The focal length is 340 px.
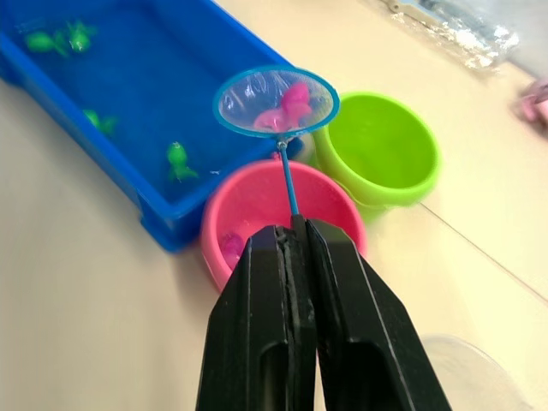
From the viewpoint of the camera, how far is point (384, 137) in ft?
1.13

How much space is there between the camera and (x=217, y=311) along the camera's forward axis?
0.209ft

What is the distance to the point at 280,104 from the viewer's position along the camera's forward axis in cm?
20.5

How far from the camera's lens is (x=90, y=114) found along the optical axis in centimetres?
31.4

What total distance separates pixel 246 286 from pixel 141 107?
1.032 ft

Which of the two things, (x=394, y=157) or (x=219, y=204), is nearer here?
(x=219, y=204)

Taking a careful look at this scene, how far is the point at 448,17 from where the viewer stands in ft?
1.91

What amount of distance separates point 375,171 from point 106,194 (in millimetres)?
263

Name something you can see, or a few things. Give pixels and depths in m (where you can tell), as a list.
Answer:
- net [276,100]
- pink fish [231,249]: 0.271 m

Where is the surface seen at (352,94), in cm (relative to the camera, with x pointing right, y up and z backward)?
(7.2, 10.0, -31.0)

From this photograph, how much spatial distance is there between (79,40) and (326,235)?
0.38m

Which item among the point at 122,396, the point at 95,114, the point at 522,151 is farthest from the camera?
the point at 522,151

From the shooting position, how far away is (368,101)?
31.9cm

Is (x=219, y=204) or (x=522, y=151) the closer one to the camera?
(x=219, y=204)

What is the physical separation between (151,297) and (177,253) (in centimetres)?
3.9

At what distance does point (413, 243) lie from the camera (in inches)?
13.56

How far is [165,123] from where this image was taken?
1.078 ft

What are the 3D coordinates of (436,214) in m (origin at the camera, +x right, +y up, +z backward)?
(0.180, -0.013, -0.371)
